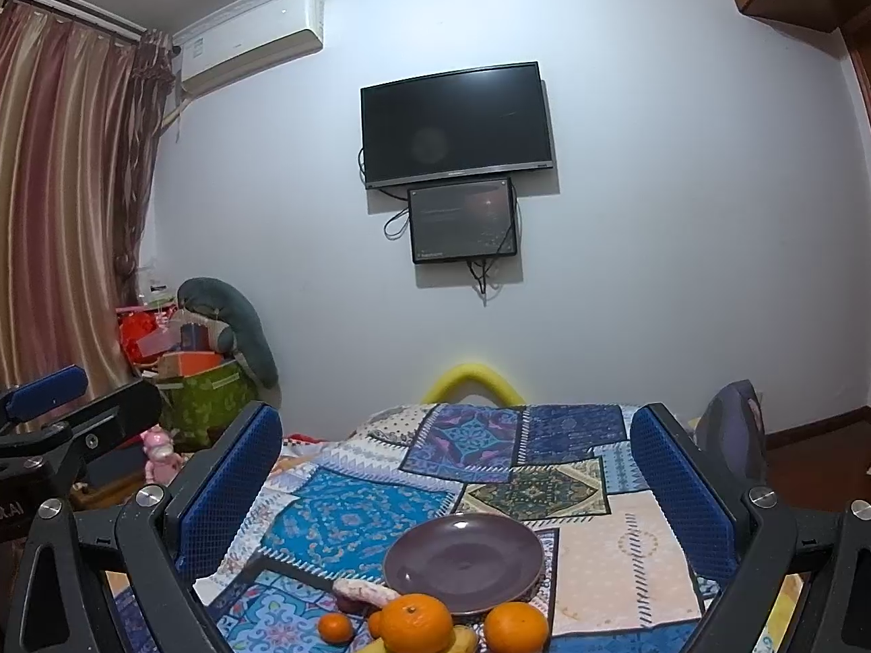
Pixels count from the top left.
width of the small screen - 0.39 m.
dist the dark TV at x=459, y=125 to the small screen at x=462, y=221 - 0.38 m.
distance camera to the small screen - 1.53 m.
